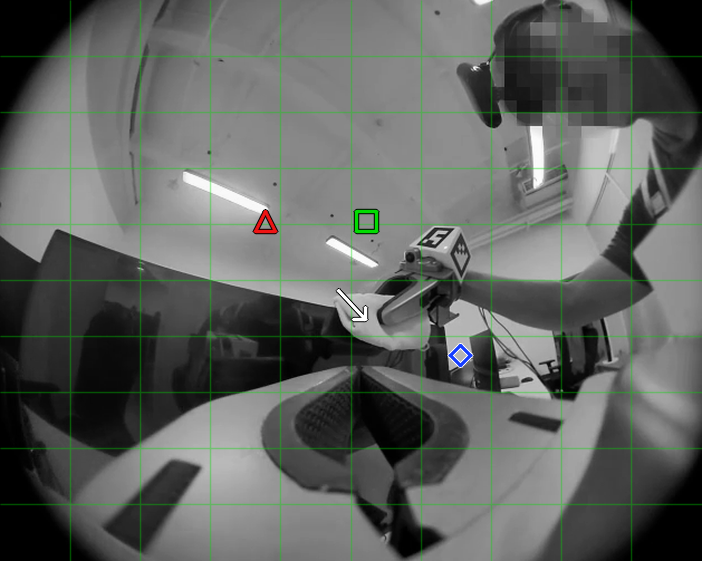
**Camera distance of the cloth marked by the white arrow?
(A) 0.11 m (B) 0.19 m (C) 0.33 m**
(B) 0.19 m

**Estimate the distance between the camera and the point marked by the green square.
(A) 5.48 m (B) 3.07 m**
(B) 3.07 m

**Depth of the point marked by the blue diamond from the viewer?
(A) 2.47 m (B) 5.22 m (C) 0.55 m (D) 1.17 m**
(A) 2.47 m

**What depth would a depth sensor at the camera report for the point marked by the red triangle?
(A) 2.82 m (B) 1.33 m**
(A) 2.82 m

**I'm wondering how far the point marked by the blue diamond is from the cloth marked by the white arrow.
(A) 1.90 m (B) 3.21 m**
(B) 3.21 m

